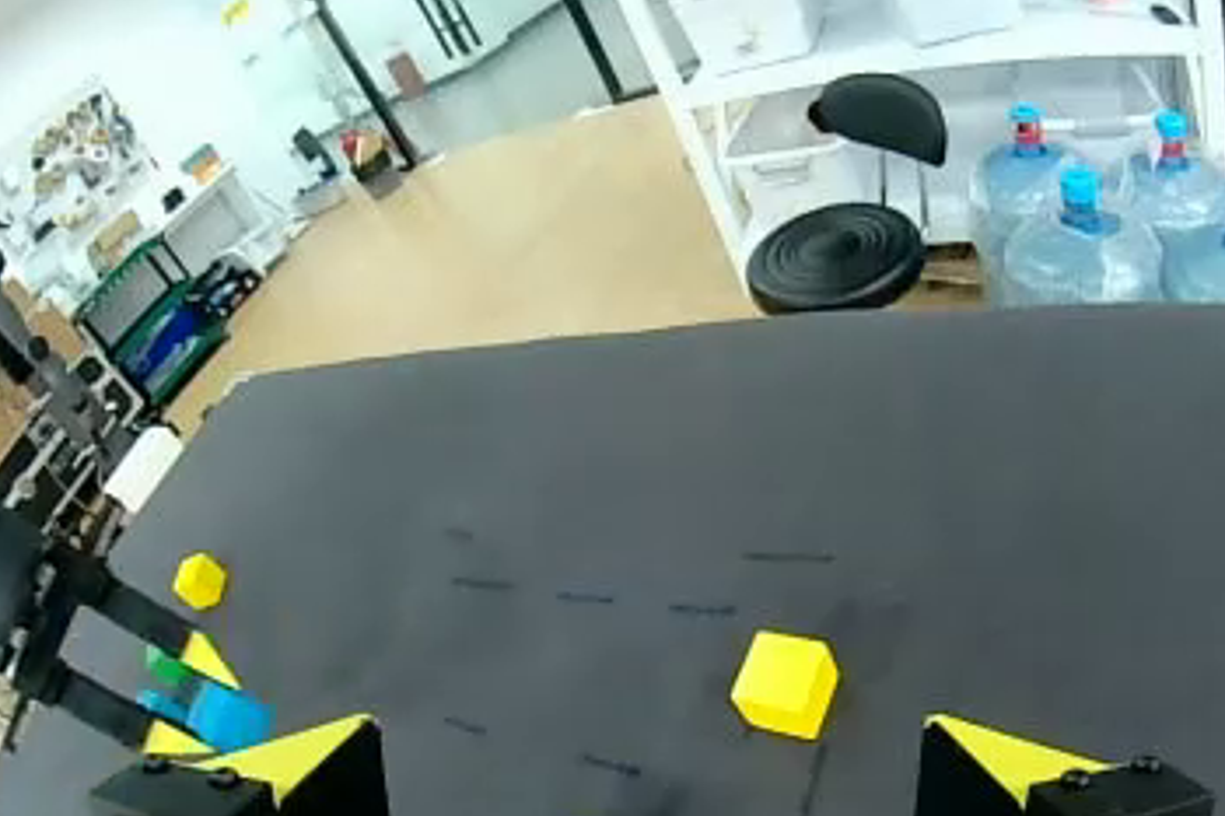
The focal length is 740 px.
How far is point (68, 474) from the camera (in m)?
2.737
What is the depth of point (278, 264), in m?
4.267
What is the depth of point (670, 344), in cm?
50.3
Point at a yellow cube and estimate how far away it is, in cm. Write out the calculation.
Pixel: (789, 677)
Opposite edges: (769, 730), (802, 638)
Apparent size = √((802 − 769)² + (730 − 638)²) = 98 px
True size ≈ 3.9 cm
Depth = focal length × true size / apparent size = 740 × 3.9 / 98 = 29.4 cm
